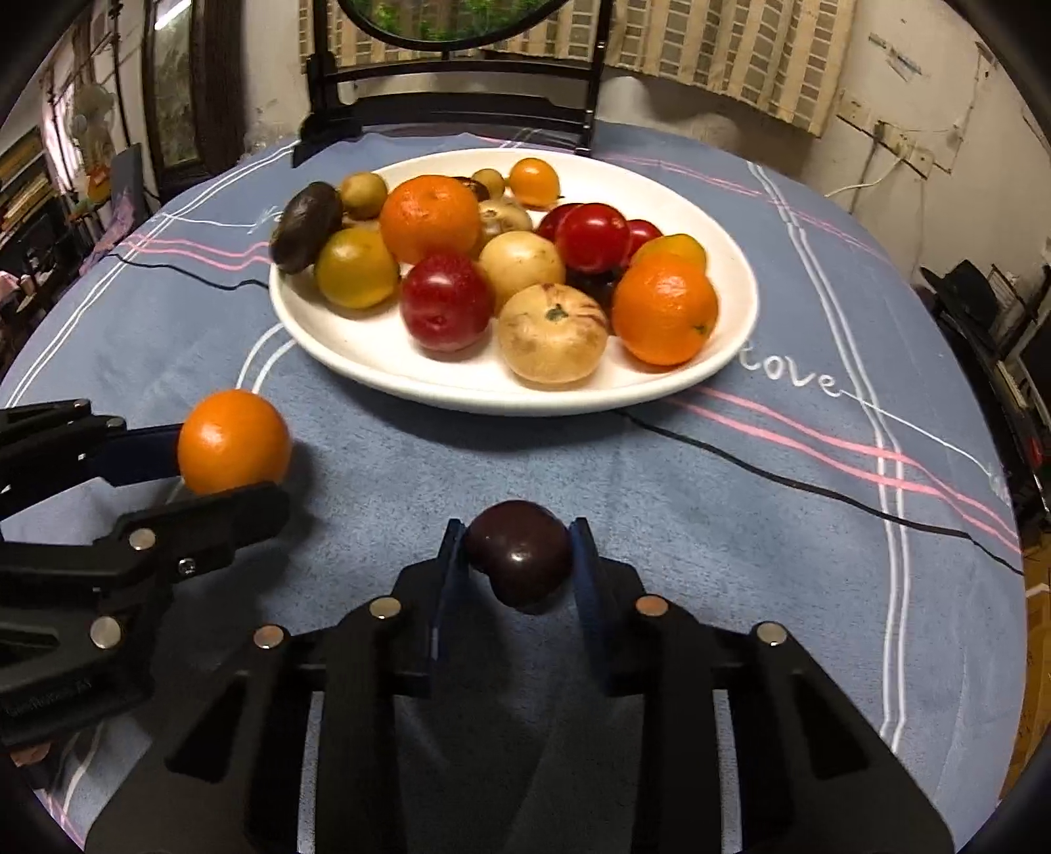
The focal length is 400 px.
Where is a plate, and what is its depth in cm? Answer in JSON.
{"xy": [732, 295], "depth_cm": 17.6}
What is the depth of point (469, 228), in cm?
15.7
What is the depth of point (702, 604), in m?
0.115
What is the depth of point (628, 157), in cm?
36.0
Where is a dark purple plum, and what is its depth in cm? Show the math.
Pixel: (519, 550)
Endpoints: (488, 508), (558, 595)
Size in the image = √((558 − 488)² + (595 − 508)²) = 112 px
Actual size ≈ 3.2 cm
Distance = focal length × actual size ÷ size in the image = 400 × 3.2 ÷ 112 = 11.4 cm
